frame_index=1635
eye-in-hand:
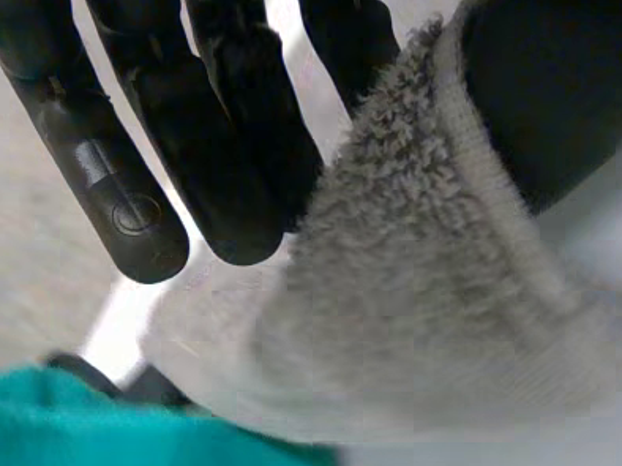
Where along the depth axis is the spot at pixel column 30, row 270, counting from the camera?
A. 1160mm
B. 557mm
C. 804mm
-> B
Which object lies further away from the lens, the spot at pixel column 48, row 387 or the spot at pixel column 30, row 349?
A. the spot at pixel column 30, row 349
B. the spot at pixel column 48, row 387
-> A
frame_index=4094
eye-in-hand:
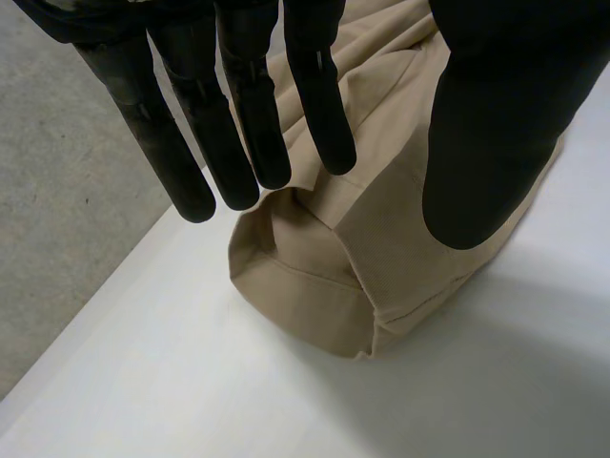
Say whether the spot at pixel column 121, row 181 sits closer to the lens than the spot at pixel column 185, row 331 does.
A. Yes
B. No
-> B
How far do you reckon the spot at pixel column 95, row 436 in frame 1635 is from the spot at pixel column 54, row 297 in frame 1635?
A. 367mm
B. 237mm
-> A
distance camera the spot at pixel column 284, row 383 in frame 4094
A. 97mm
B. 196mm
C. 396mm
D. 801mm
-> B
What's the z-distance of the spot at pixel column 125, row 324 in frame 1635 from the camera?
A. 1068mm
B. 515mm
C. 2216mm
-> B
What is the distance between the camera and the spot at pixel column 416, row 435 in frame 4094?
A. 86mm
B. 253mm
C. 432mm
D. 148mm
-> D
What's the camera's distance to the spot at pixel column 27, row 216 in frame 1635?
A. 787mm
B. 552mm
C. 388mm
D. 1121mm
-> B
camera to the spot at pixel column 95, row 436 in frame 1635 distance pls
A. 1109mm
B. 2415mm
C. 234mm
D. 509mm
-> C
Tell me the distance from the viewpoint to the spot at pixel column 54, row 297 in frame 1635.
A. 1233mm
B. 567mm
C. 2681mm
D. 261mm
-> B
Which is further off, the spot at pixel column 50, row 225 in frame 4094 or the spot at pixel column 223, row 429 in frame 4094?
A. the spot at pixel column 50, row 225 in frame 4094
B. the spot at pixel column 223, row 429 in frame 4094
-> A
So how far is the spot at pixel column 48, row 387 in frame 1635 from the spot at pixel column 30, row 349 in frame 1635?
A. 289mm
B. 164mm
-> A
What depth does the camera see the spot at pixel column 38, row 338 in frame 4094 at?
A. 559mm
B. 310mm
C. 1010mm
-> A
